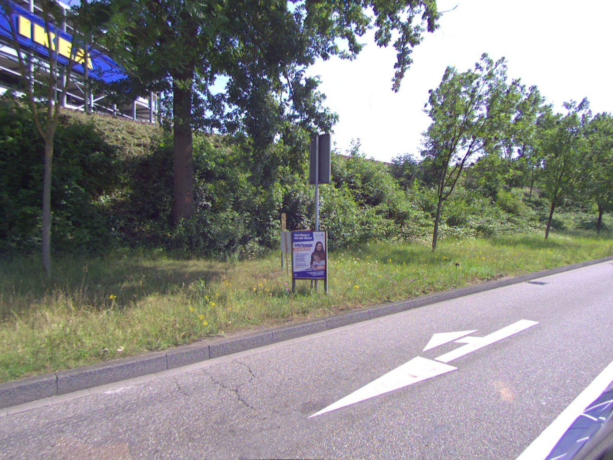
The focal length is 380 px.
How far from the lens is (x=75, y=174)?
11.1 metres

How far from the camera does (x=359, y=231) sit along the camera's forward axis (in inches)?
659

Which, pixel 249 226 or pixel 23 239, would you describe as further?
pixel 249 226

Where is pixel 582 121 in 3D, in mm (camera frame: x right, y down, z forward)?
(16534, -6267, 23664)

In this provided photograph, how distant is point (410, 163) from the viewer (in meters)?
26.9

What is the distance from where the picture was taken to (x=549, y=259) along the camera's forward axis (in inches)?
551

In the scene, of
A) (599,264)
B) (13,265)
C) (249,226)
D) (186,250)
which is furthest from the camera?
(599,264)

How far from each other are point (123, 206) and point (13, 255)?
5.44 metres

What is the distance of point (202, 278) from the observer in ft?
26.6

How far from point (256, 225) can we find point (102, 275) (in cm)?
673

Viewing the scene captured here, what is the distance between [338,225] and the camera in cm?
1560

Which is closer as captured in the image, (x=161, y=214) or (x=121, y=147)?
(x=161, y=214)

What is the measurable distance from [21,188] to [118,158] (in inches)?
154

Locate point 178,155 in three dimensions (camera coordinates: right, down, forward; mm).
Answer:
(-4131, -2300, 12010)

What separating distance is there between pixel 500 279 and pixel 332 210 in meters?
8.50

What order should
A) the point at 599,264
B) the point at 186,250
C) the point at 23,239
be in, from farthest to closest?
the point at 599,264 > the point at 186,250 > the point at 23,239

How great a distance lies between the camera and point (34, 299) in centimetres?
575

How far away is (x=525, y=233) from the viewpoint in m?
25.9

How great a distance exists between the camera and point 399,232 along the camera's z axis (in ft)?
61.6

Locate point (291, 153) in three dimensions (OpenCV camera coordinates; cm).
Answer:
(-36, -174, 898)

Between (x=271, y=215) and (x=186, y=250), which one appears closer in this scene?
(x=186, y=250)

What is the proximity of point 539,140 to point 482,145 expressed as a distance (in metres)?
29.7

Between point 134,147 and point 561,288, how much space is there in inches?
664
